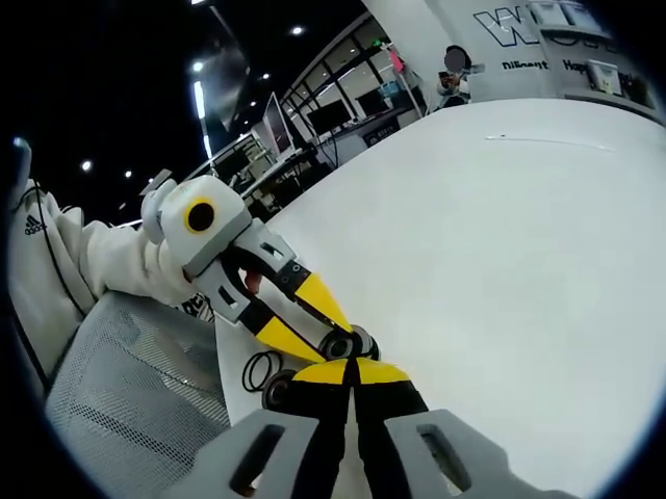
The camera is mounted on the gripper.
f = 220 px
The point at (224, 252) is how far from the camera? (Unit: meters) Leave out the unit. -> 0.155
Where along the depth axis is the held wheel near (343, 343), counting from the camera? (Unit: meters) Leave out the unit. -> 0.138
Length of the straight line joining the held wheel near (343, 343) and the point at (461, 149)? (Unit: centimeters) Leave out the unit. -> 39.6
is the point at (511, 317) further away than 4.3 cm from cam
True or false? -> True.
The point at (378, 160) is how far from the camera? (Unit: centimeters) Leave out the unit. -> 52.2
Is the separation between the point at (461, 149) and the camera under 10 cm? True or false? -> False.
